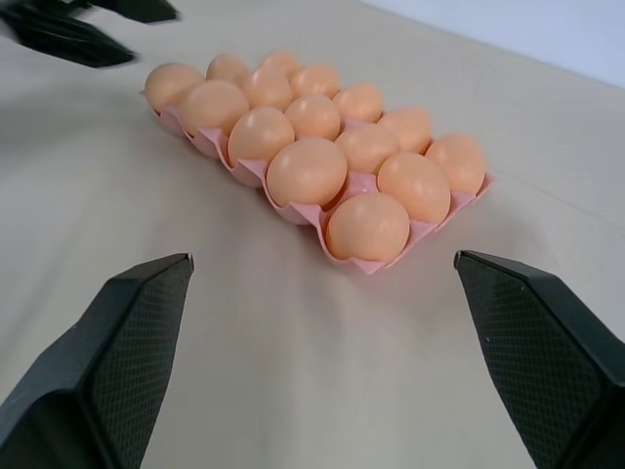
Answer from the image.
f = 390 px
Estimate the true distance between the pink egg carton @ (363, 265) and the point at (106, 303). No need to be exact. 14 cm
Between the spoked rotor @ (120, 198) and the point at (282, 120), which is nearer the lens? Not visible
